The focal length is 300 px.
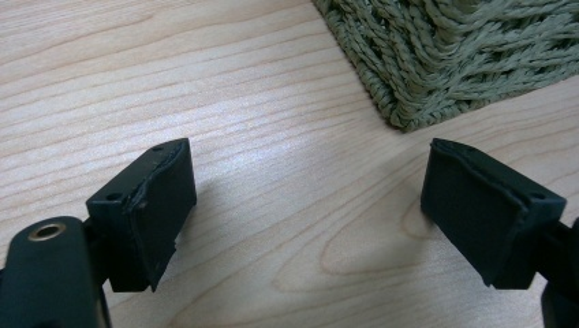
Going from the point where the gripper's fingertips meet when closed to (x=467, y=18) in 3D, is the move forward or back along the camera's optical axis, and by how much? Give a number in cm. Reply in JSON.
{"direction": "back", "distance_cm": 2.8}

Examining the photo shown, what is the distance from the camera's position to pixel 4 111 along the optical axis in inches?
5.00

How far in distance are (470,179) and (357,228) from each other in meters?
0.046

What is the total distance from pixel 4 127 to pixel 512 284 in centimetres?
18.8

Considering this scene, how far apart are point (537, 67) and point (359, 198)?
0.092 metres

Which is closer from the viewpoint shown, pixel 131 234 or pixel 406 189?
pixel 131 234

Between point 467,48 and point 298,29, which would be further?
point 298,29

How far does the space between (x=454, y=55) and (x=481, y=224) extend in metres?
0.052

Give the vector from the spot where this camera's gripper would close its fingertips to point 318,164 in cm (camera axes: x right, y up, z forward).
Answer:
(0.7, -0.5, 1.6)

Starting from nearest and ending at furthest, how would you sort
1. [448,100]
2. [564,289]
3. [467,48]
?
[564,289]
[467,48]
[448,100]

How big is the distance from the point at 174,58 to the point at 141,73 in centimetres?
1.7

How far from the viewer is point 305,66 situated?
0.143m

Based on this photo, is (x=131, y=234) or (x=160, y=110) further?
(x=160, y=110)

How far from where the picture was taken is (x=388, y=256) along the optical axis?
11.0 cm

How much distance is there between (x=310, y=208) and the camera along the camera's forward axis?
11.6 cm

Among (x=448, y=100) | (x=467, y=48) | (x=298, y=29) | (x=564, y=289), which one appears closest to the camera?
(x=564, y=289)

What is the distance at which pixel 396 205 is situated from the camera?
118 mm

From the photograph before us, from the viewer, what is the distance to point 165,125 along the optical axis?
5.03 inches

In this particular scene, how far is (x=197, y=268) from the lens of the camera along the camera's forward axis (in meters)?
0.106

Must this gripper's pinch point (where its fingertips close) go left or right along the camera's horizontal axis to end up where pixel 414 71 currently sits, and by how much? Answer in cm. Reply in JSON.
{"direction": "right", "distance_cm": 3.8}

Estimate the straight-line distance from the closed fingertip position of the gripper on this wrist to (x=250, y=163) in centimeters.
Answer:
2.6

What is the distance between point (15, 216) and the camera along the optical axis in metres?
0.110

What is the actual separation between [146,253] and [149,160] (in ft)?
0.084

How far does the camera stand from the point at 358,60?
135 millimetres

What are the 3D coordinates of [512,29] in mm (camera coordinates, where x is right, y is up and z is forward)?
(72, 44, 95)

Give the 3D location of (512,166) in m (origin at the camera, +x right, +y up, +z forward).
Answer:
(0.095, -0.001, 0.126)

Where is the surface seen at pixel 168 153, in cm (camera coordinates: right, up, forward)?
(-3.5, 0.3, 8.6)
